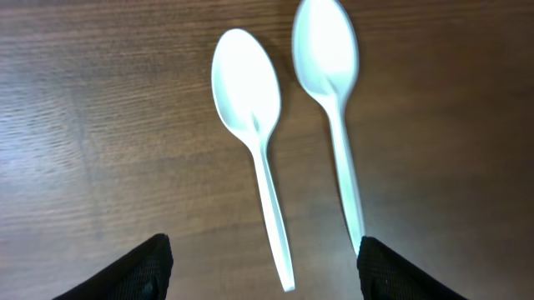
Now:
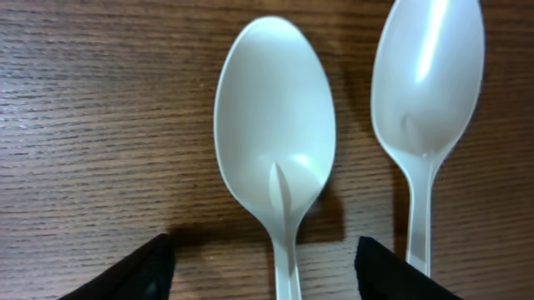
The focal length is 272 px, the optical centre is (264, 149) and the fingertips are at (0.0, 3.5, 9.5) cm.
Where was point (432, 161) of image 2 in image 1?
[338, 97]
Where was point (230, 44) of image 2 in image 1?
[216, 46]
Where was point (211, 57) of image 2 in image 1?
[207, 54]
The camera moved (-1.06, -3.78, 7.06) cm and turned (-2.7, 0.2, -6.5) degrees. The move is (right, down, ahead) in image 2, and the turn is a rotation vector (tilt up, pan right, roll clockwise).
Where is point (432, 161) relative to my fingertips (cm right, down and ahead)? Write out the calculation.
Same point in image 1: (338, 97)
Lens distortion: small
Corrected for the turn = (338, 97) rotated by (2.7, -0.2, 6.5) degrees = (344, 92)
Parallax in x = 344 - 432 = -88 px
Pixels from centre = 344 - 264 = 80 px
Depth = (focal length * move right - pixels from centre * move ahead) / parallax = (272 * (-1.06) - 80 * 7.06) / (-88) = (-288.32 - 564.8) / (-88) = -853.12 / (-88) = 9.7 cm
Right of the camera = (x - centre x) * depth / focal length = (432 - 264) * 9.7 / 272 = 6.0 cm
Down from the camera = (y - centre y) * depth / focal length = (161 - 149) * 9.7 / 272 = 0.4 cm
From the fingertips = (right, down, depth) - fingertips = (6.0, 0.4, 9.7) - (0.0, 3.5, 9.5) = (6.0, -3.1, 0.2) cm
Between the fingers? no
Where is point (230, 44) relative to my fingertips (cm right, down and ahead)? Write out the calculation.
Same point in image 1: (216, 46)
Lens distortion: small
Corrected for the turn = (216, 46) rotated by (2.7, -0.2, 6.5) degrees = (227, 26)
Parallax in y = 26 - 44 = -18 px
Pixels from centre = 26 - 149 = -123 px
Depth = (focal length * move down - pixels from centre * move ahead) / parallax = (272 * (-3.78) - (-123) * 7.06) / (-18) = (-1028.16 - (-868.38)) / (-18) = -159.78 / (-18) = 8.9 cm
Right of the camera = (x - centre x) * depth / focal length = (230 - 264) * 8.9 / 272 = -1.1 cm
Down from the camera = (y - centre y) * depth / focal length = (44 - 149) * 8.9 / 272 = -3.4 cm
From the fingertips = (right, down, depth) - fingertips = (-1.1, -3.4, 8.9) - (0.0, 3.5, 9.5) = (-1.1, -6.9, -0.6) cm
Between the fingers? no
